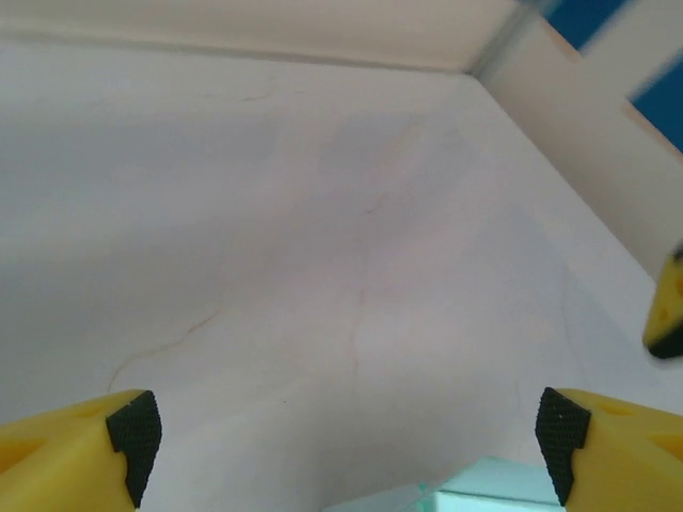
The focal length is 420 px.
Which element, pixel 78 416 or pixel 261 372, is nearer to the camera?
pixel 78 416

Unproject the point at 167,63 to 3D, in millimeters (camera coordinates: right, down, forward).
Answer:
(-173, -189, 410)

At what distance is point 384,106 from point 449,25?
239 millimetres

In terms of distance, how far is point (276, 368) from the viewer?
285 millimetres

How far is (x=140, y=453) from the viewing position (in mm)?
87

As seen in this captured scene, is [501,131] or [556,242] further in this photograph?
[501,131]

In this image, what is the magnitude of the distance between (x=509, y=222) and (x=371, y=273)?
251mm

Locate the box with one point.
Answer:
[486,482]

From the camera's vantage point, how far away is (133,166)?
0.325 m

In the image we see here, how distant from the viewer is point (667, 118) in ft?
2.066

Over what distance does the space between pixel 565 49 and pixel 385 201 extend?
0.523 metres

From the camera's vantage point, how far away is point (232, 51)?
0.484 metres

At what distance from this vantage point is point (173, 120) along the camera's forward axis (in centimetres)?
37.1

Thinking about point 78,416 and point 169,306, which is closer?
point 78,416

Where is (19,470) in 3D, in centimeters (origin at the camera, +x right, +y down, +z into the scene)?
(-4.7, 3.1, 6.0)

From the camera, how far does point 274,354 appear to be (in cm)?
29.0

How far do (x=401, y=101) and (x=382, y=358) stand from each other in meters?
0.395

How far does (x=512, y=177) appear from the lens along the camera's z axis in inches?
23.96
